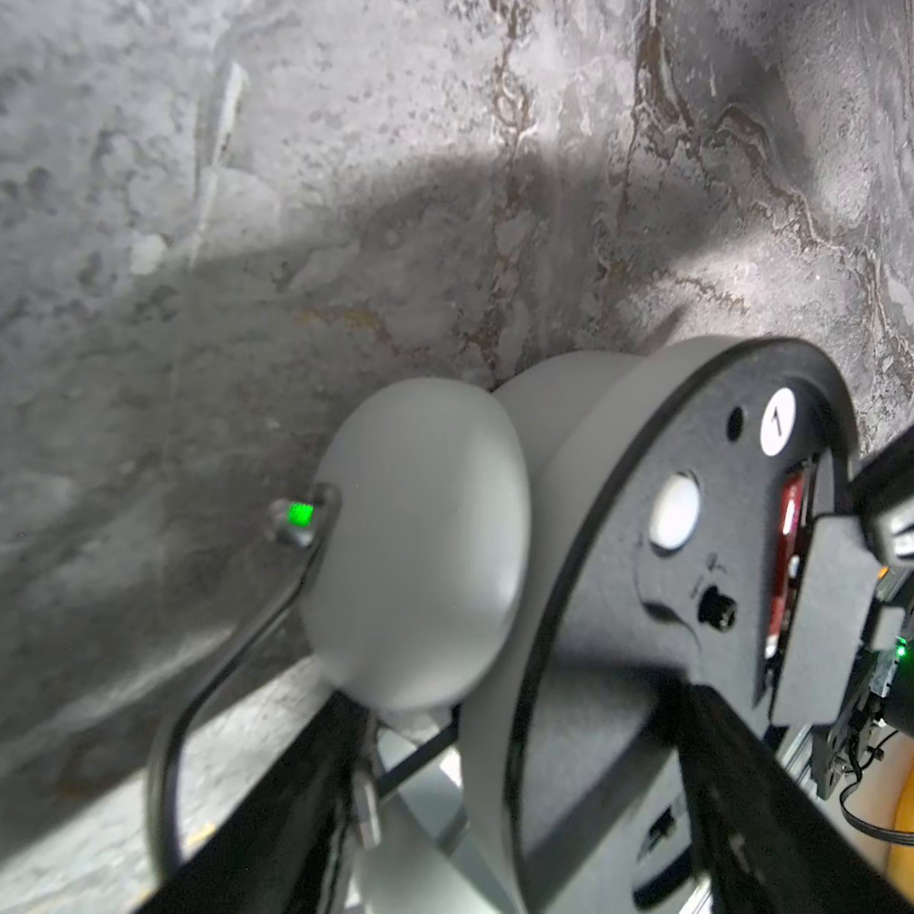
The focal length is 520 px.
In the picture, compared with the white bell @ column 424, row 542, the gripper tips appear lower.
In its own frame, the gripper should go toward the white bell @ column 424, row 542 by 1.3 cm left and 4.6 cm up.
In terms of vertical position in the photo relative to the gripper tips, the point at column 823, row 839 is further down.
